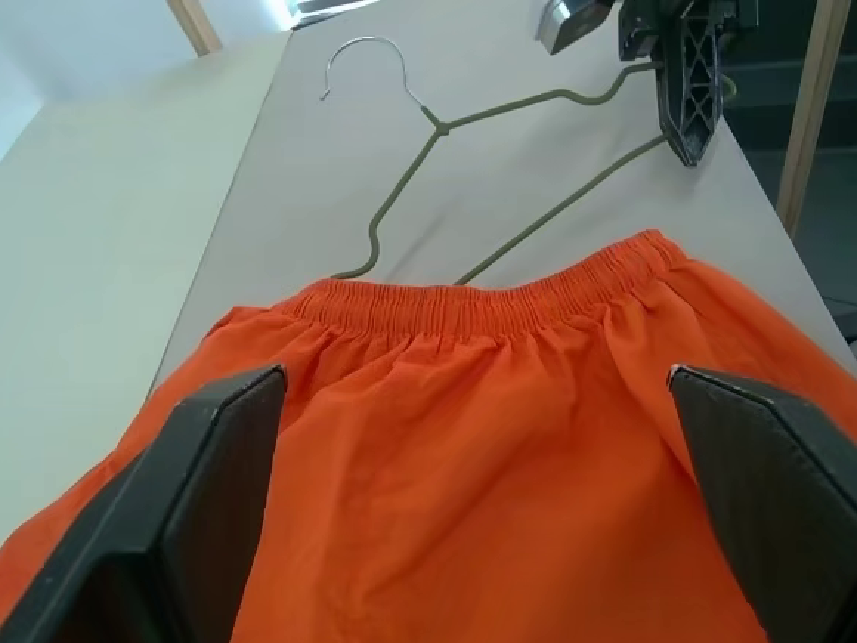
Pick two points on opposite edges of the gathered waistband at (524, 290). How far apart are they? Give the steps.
True size ≈ 18.1 cm
Opposite edges: (316, 322), (669, 268)
Apparent size = sqrt((669 - 316)^2 + (322 - 268)^2) = 357 px
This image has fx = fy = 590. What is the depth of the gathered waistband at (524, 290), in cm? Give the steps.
Distance from the camera = focal length * true size / apparent size = 590 * 18.1 / 357 = 29.9 cm
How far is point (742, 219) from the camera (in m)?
0.327
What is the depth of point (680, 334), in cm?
25.3
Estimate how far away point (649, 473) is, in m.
0.225
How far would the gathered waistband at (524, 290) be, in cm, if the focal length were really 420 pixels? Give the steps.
Distance from the camera = focal length * true size / apparent size = 420 * 18.1 / 357 = 21.3 cm
